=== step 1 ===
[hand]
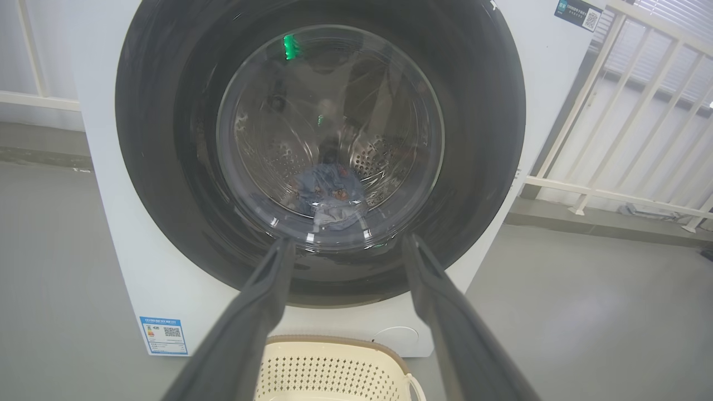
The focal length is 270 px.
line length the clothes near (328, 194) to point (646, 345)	1155 mm
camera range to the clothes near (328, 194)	532 mm
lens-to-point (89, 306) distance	605 mm
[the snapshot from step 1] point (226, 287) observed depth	445 mm
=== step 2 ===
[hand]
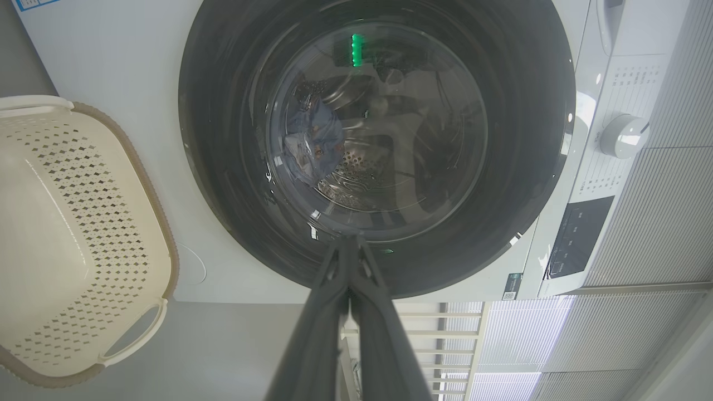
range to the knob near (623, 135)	336 mm
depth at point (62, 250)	384 mm
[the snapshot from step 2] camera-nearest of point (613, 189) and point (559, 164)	Point (559, 164)
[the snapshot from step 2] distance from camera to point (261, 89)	339 mm
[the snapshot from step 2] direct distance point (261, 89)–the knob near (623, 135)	467 mm
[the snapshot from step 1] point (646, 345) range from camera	842 mm
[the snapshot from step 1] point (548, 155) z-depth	1461 mm
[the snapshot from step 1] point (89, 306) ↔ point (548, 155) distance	1955 mm
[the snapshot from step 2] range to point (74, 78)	350 mm
